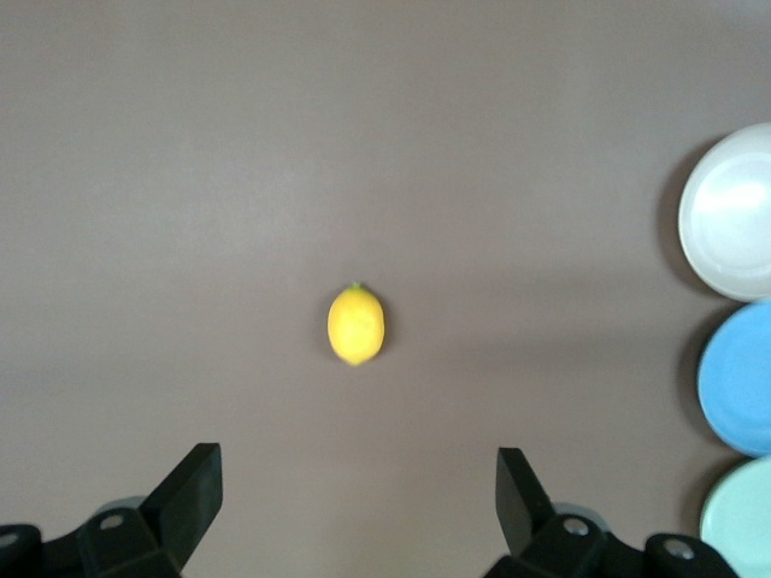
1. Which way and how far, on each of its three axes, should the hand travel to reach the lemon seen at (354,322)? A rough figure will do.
Left 3 cm / up 0 cm / forward 36 cm.
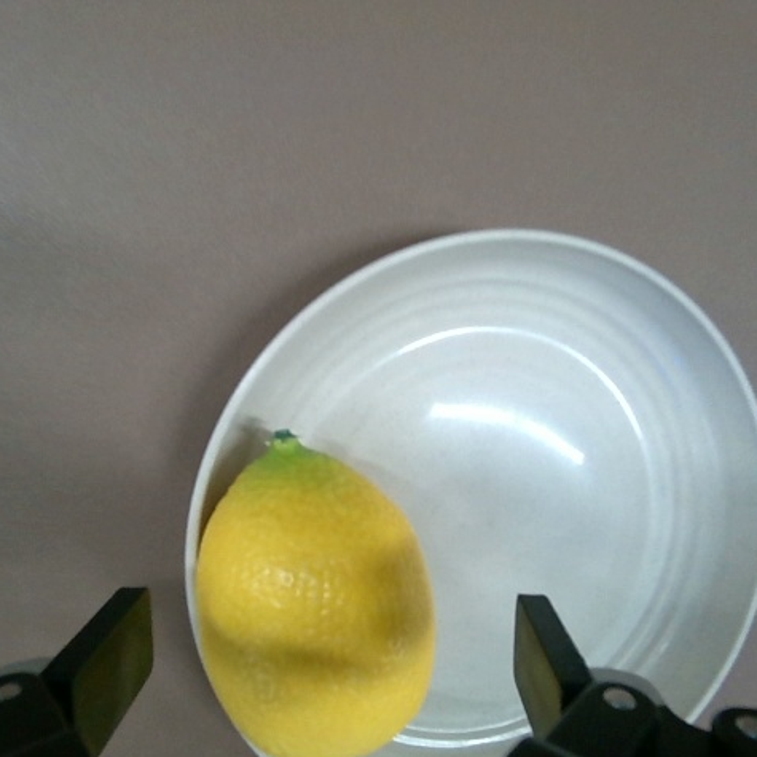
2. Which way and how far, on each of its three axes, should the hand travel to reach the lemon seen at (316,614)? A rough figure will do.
Left 0 cm / up 1 cm / back 2 cm.
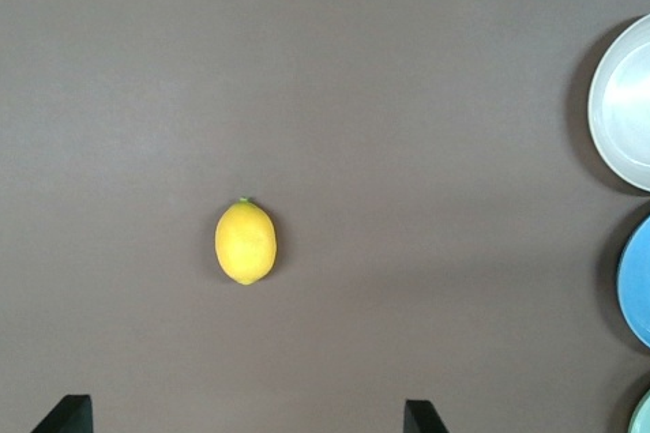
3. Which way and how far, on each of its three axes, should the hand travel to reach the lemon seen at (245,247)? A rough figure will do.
Left 3 cm / up 1 cm / forward 39 cm.
